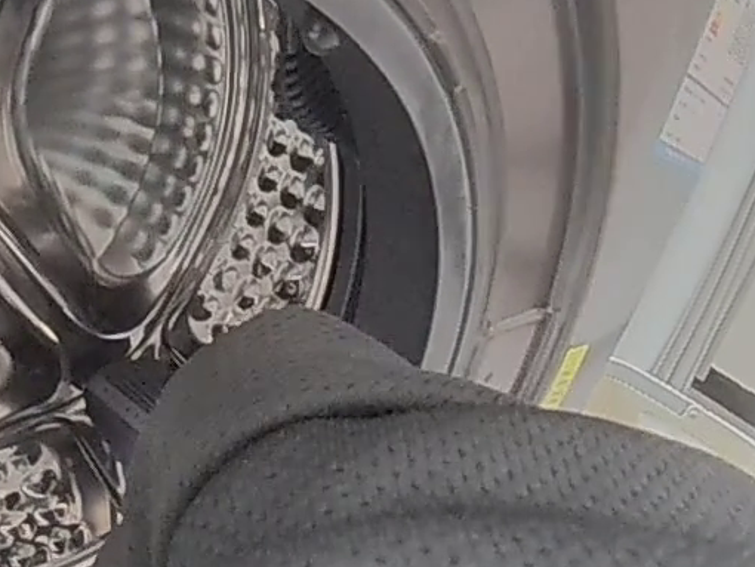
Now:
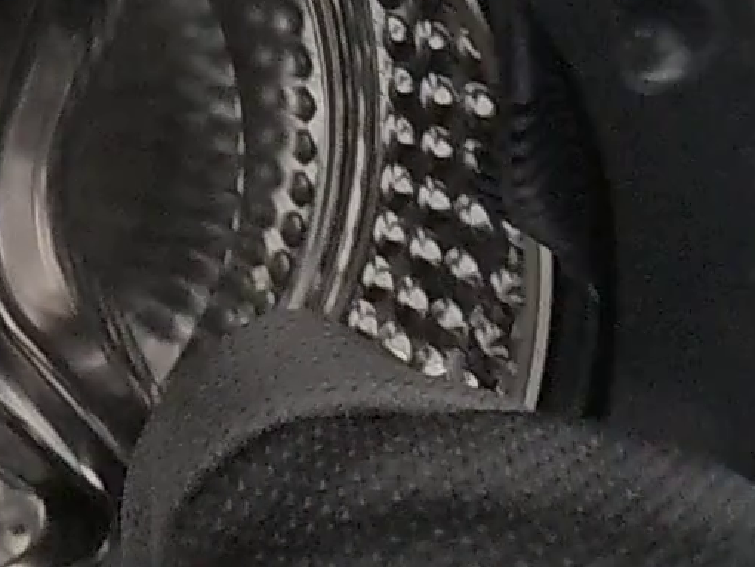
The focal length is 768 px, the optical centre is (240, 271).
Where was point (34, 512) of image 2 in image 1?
[2, 362]
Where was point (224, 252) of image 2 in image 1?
[147, 154]
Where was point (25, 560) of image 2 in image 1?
out of view
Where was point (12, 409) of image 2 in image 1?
out of view
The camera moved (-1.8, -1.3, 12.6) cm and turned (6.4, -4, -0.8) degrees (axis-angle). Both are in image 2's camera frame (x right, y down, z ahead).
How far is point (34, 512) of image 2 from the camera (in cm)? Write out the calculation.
In image 1: (2, 362)
Lens distortion: too large to triangulate
Depth by eye ≈ 41.2 cm
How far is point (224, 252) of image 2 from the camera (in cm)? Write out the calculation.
In image 1: (147, 154)
Lens distortion: small
Without the rotation = (147, 154) rotated by (-6.4, 4, 0.8) degrees = (203, 240)
Parallax in x = 203 - 224 = -21 px
Pixels from centre = 203 - 240 = -37 px
Depth = (focal length · move right - pixels from centre · move ahead) / parallax = (768 · (-1.8) - (-37) · 12.6) / (-21) = (-1382.4 - (-466.2)) / (-21) = -916.2 / (-21) = 43.6 cm
